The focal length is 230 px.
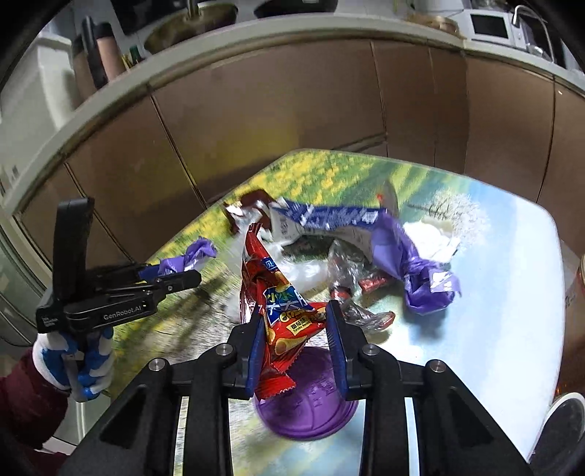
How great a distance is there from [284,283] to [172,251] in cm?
32.5

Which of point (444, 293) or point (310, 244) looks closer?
point (444, 293)

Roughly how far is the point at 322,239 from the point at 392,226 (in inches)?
3.43

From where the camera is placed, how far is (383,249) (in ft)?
0.605

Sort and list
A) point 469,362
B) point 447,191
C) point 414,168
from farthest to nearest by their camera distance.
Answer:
point 414,168, point 447,191, point 469,362

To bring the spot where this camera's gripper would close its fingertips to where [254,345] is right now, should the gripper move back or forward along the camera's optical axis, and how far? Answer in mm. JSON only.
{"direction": "back", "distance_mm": 48}

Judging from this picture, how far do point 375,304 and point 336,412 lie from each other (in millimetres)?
105

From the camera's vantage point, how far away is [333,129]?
0.529 m

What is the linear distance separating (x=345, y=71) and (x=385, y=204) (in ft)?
1.528

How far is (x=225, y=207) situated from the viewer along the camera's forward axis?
33.4cm

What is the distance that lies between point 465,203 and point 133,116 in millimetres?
618

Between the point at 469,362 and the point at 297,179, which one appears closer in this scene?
the point at 469,362

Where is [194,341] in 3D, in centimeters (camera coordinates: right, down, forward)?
(-11.2, 10.1, 21.5)

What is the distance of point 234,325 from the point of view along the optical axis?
0.718ft

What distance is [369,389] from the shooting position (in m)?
0.062

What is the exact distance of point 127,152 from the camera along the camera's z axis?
351 mm

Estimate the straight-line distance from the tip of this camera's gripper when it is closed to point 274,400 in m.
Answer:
0.079

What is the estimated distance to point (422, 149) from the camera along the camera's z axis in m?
0.696

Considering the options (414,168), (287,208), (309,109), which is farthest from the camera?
(309,109)

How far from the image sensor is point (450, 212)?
0.249 metres

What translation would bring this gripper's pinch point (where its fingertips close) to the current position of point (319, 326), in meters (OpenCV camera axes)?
(0.011, 0.003, -0.020)

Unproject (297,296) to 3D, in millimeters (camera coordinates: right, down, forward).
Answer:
(0, 23, 110)

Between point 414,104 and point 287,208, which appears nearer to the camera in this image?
point 287,208

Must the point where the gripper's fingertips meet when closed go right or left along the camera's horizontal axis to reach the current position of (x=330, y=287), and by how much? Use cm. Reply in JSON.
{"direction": "right", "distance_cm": 2.9}

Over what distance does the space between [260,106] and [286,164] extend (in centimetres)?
15.0

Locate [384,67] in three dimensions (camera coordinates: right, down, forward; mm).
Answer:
(252, -521, 454)

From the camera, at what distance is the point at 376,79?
475 millimetres
